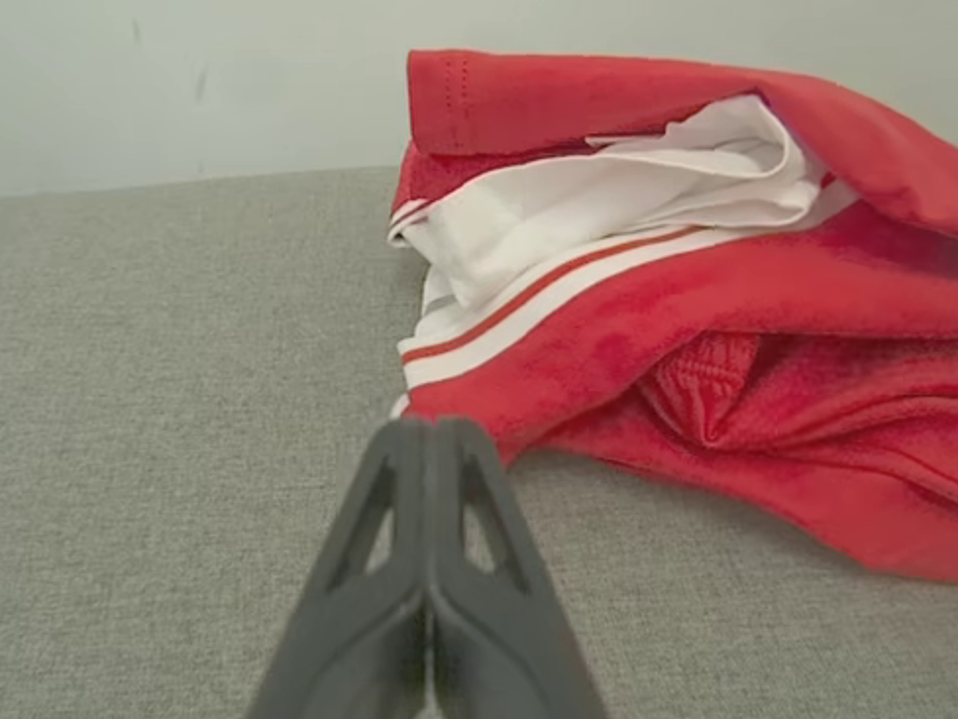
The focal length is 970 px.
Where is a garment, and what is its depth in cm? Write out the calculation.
Position in the image: (739, 301)
Edges: (708, 487), (774, 74)
Size in pixels = sqrt((774 - 708)**2 + (487 - 74)**2) = 418 px
True size ~ 11.4 cm
Depth = focal length * true size / size in pixels = 970 * 11.4 / 418 = 26.5 cm
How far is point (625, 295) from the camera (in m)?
0.257
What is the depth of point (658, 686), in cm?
22.8
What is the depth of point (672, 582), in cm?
24.8
